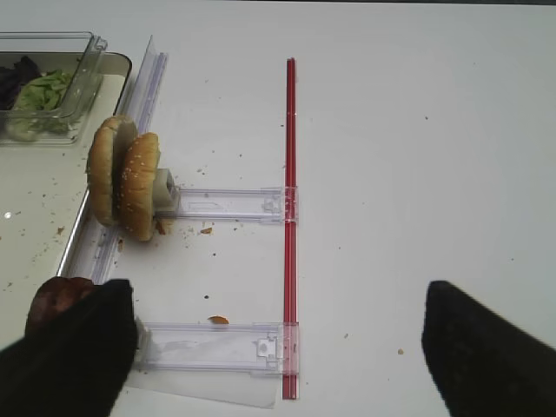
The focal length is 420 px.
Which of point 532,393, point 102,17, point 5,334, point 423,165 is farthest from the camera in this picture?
point 102,17

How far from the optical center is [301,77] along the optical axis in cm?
52.5

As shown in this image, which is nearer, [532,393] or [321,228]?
[532,393]

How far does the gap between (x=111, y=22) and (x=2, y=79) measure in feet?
0.56

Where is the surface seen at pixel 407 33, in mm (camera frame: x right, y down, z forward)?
(173, -221, 583)

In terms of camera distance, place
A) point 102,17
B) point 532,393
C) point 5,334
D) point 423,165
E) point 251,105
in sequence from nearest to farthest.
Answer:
point 532,393 < point 5,334 < point 423,165 < point 251,105 < point 102,17

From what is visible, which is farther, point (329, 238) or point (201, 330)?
point (329, 238)

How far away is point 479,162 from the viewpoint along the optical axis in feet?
1.46

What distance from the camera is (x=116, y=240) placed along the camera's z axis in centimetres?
38.4

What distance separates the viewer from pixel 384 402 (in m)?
0.31

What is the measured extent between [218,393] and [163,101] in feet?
1.07

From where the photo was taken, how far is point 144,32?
576 millimetres

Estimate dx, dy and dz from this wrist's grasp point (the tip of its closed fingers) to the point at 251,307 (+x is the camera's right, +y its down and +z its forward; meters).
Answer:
(-0.024, 0.060, 0.230)

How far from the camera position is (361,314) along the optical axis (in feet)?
1.14

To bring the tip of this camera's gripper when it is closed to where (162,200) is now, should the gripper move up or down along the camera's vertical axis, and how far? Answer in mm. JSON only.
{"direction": "up", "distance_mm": 29}

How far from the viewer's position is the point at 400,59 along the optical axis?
0.55 metres

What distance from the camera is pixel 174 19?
59.6cm

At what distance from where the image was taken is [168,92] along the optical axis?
0.51m

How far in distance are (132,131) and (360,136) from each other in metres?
0.24

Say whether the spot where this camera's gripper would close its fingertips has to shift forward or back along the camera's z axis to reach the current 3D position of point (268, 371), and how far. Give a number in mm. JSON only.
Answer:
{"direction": "forward", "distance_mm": 200}

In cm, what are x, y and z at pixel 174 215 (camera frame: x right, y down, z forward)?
(-10.1, 1.9, 40.2)

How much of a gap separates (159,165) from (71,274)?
0.445 ft

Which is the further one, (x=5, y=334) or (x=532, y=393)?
(x=5, y=334)

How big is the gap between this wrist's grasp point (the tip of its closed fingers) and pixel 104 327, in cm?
4.5

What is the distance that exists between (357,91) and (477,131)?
142 mm

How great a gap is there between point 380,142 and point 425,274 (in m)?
0.16

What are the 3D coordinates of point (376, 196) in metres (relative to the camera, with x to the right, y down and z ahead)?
(0.095, 0.001, 0.418)
